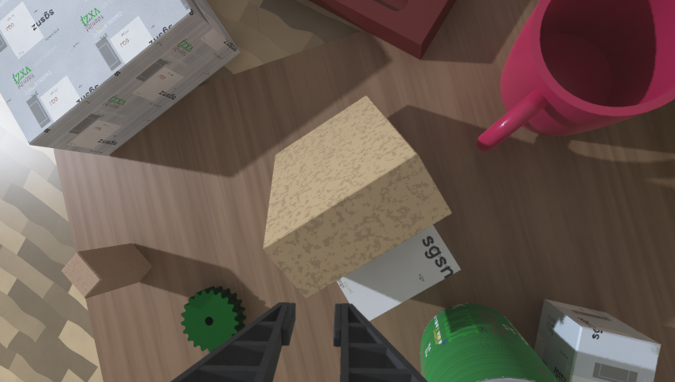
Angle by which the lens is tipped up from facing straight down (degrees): 10
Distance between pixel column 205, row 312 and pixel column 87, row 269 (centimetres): 8.1
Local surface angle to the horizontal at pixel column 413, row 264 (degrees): 0
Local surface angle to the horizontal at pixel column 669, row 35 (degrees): 89
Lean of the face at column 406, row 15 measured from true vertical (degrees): 90
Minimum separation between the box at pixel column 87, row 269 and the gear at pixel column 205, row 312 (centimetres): 4.2
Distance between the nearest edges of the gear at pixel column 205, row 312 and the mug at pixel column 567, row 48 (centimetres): 19.4
